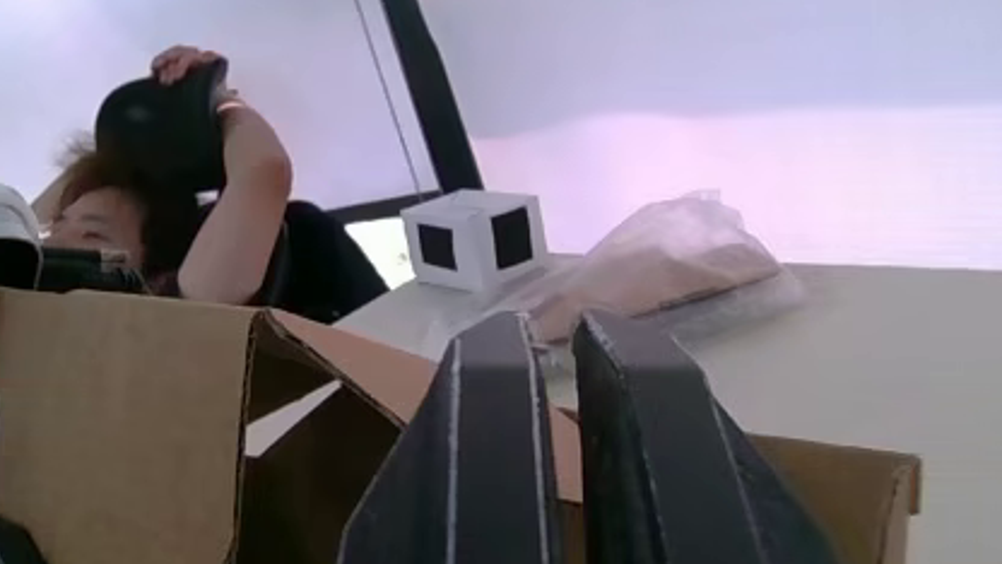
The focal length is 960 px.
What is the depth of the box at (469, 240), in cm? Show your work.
Actual size ~ 12.2 cm
Edges: (411, 252), (541, 226)
Apparent size = sqrt((541 - 411)**2 + (252 - 226)**2) = 133 px
Distance = focal length * actual size / apparent size = 960 * 12.2 / 133 = 88.1 cm
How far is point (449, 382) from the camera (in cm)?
7.9
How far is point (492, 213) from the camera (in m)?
0.810
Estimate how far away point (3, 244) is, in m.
0.227
